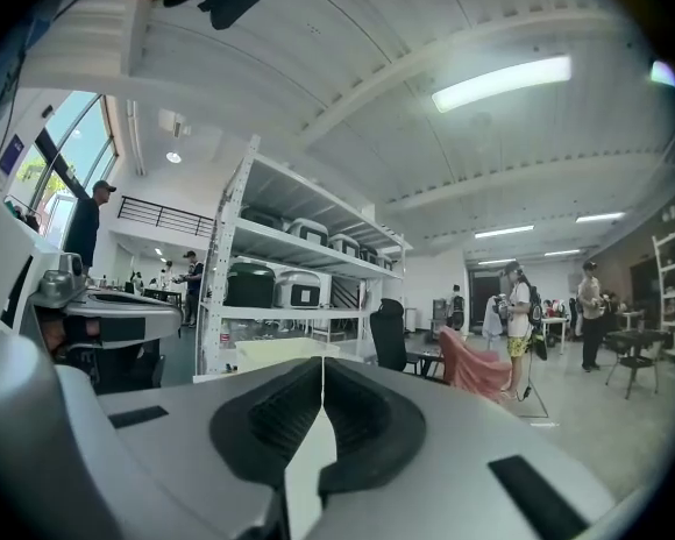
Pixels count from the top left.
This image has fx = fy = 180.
Please report the distance between the lens and the spot at pixel column 452, row 221. Measure in feet. Reply in plain English.
The spot at pixel column 452, row 221 is at a depth of 11.0 ft.
What's the range from the camera to the spot at pixel column 400, row 162? Measure in feet. Reply in plain English.
From the viewpoint of this photo, the spot at pixel column 400, row 162 is 6.6 ft away.
Is the spot at pixel column 285, row 302 nearer to the camera than the spot at pixel column 291, row 208, or the other way round? Reply in plain English.
Of the spot at pixel column 285, row 302 and the spot at pixel column 291, row 208, the one nearer the lens is the spot at pixel column 285, row 302.
What's the distance to the spot at pixel column 474, row 183 from the camera position? Measure in feet. Reply in plain English.
The spot at pixel column 474, row 183 appears at a camera distance of 6.7 ft.
